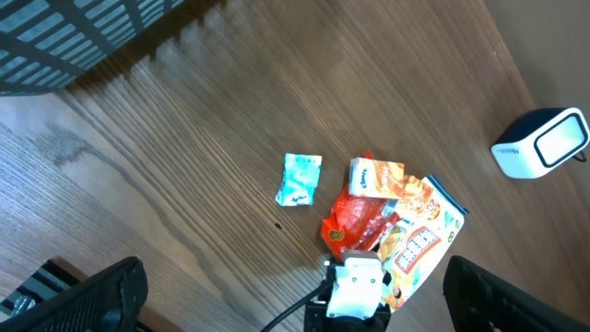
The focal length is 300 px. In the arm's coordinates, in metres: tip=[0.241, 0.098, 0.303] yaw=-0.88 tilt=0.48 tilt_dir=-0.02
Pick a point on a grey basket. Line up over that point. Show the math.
Grey basket: pixel (60, 33)
Spot straight below the gripper: (216, 169)
Offset right in the picture ≈ -0.114 m
Offset up in the picture ≈ 0.112 m
Picture right, in the arm's axes = (cos(yaw), sin(yaw)) = (cos(-0.88), sin(-0.88)) = (0.637, -0.771)
Picture up, in the arm's axes = (-sin(yaw), cos(yaw)) = (0.771, 0.637)
Move = offset right × picture right + offset up × picture up = -0.114 × (0.637, -0.771) + 0.112 × (0.771, 0.637) = (0.014, 0.159) m
Target = tip + move = (0.241, 0.098) + (0.014, 0.159) = (0.255, 0.257) m
Length of the move = √(0.014² + 0.159²) = 0.160 m
Already lined up (within 0.02 m)? 0.160 ≥ 0.02, so no
